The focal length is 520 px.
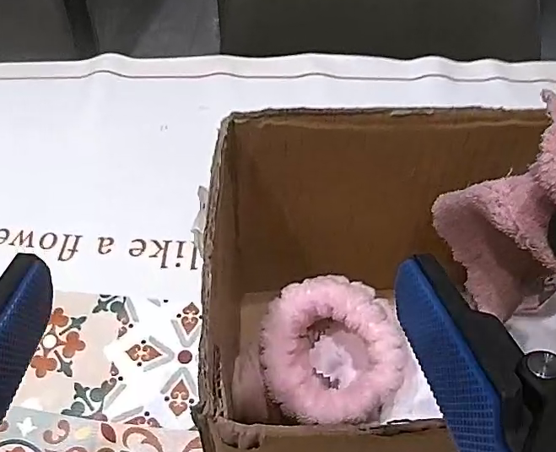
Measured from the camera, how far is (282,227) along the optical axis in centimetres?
28.6

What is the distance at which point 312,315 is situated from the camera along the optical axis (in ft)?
0.782

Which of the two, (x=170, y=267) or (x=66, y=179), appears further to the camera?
(x=66, y=179)

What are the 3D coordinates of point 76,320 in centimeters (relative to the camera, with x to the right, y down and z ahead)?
(-13.2, 6.7, 32.6)

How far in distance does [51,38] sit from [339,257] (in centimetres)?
44.2

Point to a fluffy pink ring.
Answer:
(330, 351)

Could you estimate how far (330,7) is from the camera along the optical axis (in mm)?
531

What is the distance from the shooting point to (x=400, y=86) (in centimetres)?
49.7

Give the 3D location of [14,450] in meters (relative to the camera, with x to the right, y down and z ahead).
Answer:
(-0.150, 0.143, 0.264)

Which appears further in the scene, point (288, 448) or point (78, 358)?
point (78, 358)

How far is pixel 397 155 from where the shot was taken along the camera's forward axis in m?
0.248

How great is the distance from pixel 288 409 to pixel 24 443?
0.165 meters

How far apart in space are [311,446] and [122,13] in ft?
7.095

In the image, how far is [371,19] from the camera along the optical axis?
534 millimetres

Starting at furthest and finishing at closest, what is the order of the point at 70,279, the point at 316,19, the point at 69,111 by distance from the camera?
the point at 316,19 → the point at 69,111 → the point at 70,279

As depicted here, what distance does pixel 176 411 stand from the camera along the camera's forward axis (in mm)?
291

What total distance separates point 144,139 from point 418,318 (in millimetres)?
376

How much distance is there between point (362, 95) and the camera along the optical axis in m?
0.485
